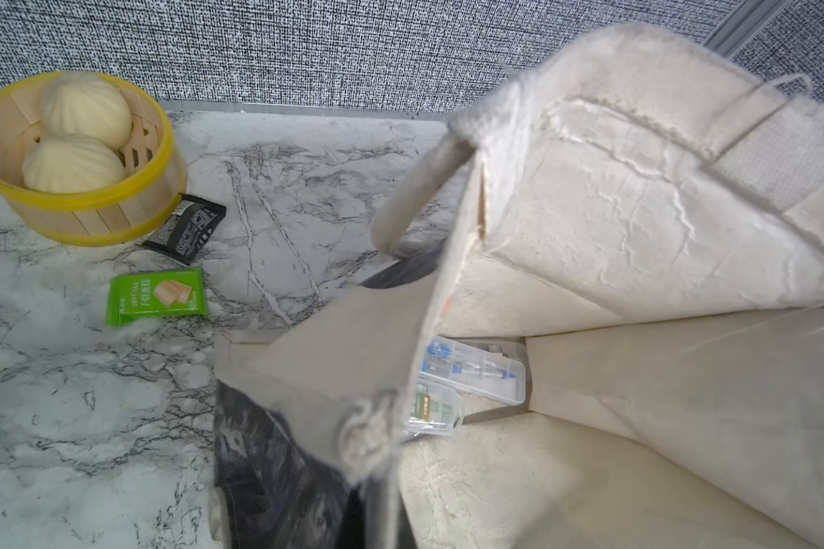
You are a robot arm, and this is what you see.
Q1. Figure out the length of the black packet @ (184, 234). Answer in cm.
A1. 6.9 centimetres.

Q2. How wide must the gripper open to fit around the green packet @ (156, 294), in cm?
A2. 4.1 centimetres.

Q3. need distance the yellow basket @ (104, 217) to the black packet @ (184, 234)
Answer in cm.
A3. 6.7 centimetres.

